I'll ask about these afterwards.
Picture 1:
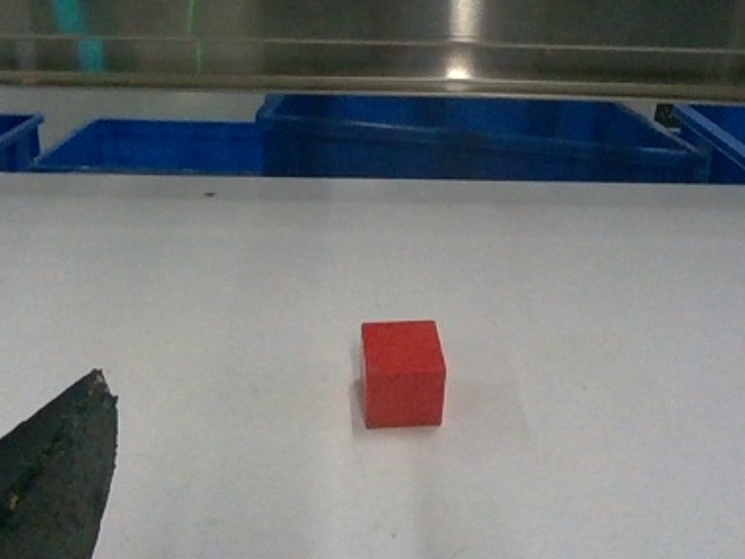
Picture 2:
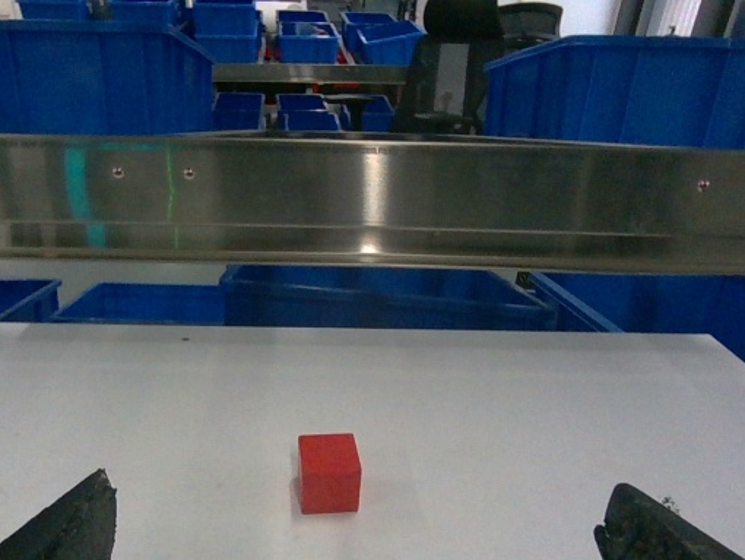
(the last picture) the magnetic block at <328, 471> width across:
3.7 cm.
